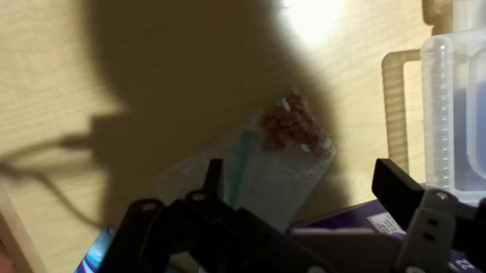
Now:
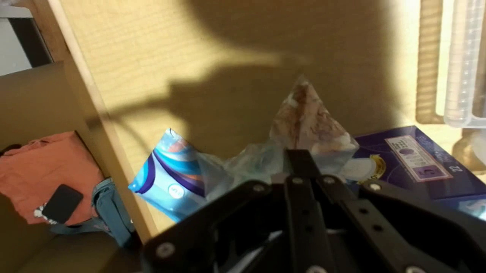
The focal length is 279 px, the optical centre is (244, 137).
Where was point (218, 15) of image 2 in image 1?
[165, 90]
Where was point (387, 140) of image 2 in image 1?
[370, 219]
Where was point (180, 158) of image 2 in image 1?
hidden
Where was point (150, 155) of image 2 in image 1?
[80, 264]
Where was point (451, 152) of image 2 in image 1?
hidden
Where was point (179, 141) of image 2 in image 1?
hidden
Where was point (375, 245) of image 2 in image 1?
on the gripper
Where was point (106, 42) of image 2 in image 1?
[13, 125]
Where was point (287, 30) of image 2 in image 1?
[248, 104]
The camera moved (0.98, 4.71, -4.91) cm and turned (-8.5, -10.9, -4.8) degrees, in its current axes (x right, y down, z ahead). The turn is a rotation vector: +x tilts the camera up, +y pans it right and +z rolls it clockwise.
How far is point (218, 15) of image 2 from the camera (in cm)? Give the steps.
Match in image 1: (165, 90)
Lens distortion: small
Corrected for the turn = (165, 90) rotated by (8.5, 10.9, 4.8) degrees = (224, 44)
Disparity in y = 44 - 15 = 29 px
Pixels from centre = 44 - 137 = -93 px
Depth = (focal length × move down - pixels from centre × move ahead) / disparity = (279 × 4.71 - (-93) × (-4.91)) / 29 = (1314.09 - 456.63) / 29 = 857.46 / 29 = 29.6 cm
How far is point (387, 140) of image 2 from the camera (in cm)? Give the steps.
Match in image 1: (370, 219)
Lens distortion: small
Corrected for the turn = (370, 219) rotated by (8.5, 10.9, 4.8) degrees = (428, 195)
Disparity in y = 195 - 140 = 55 px
Pixels from centre = 195 - 137 = 58 px
Depth = (focal length × move down - pixels from centre × move ahead) / disparity = (279 × 4.71 - 58 × (-4.91)) / 55 = (1314.09 - (-284.78)) / 55 = 1598.87 / 55 = 29.1 cm
